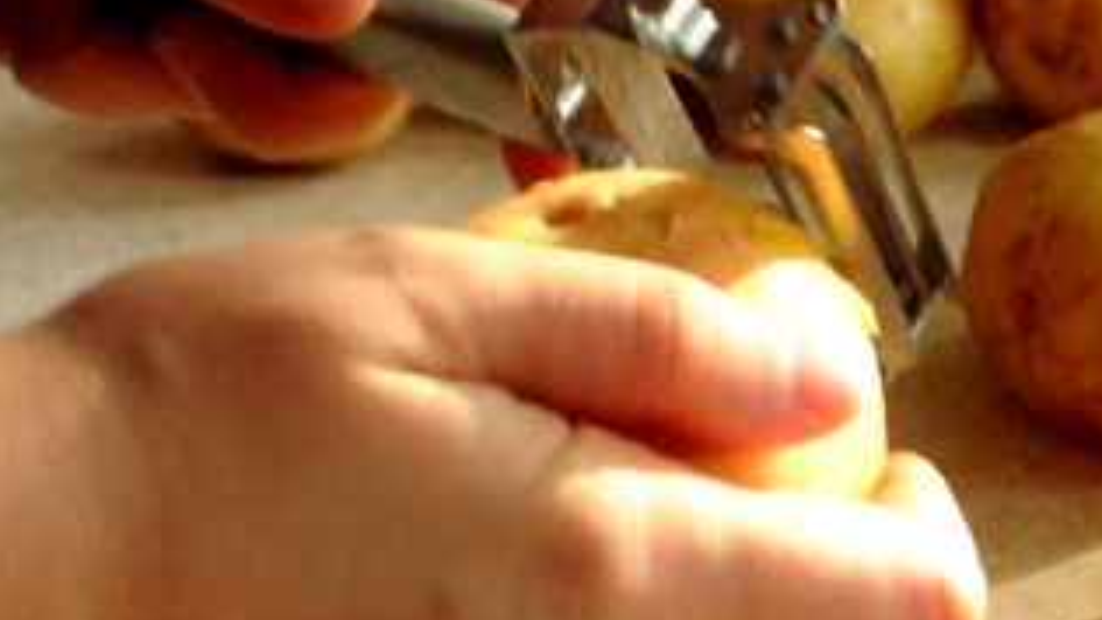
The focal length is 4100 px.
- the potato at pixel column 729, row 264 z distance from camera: 55.4 cm.
